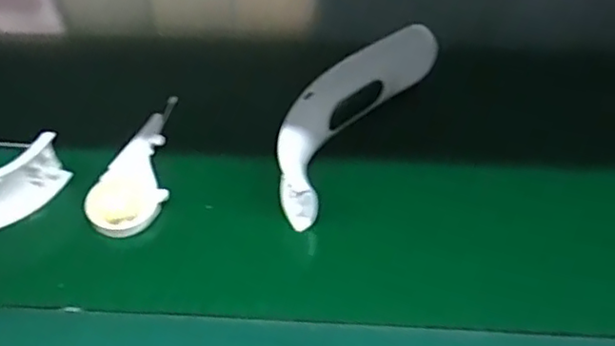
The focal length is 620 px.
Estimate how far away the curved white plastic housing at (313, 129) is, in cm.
45.6
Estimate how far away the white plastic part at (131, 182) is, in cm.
43.4
